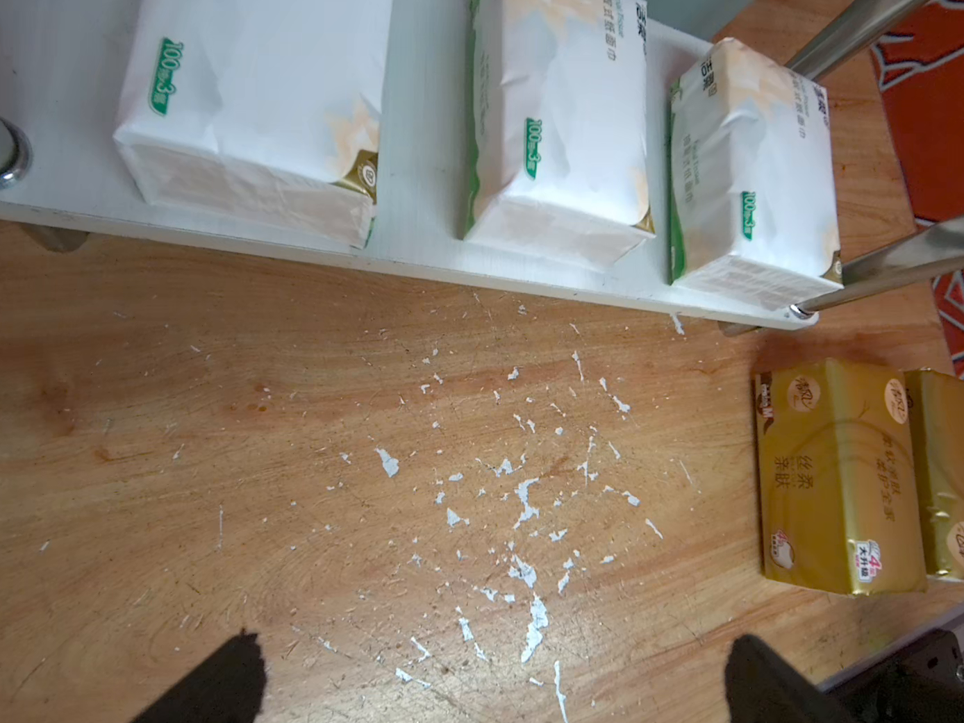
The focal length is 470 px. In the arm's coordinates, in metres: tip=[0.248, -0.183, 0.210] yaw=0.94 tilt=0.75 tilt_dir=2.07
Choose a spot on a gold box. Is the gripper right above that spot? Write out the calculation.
Gold box: pixel (834, 433)
Going straight down, the gripper lands at: (363, 549)
Offset right in the image ≈ 0.316 m
Offset up in the image ≈ 0.070 m
Image right, in the arm's axes = (cos(yaw), sin(yaw)) = (cos(0.94), sin(0.94)) = (0.590, 0.808)
Image up, in the arm's axes = (-sin(yaw), cos(yaw)) = (-0.808, 0.590)
Move = offset right * image right + offset up * image up = 0.316 * (0.590, 0.808) + 0.070 * (-0.808, 0.590) = (0.130, 0.297) m
Goal = tip + move = (0.248, -0.183) + (0.130, 0.297) = (0.378, 0.114) m
Distance to move = sqrt(0.130^2 + 0.297^2) = 0.324 m
Lined up (within 0.02 m)? 0.324 >= 0.02, so no
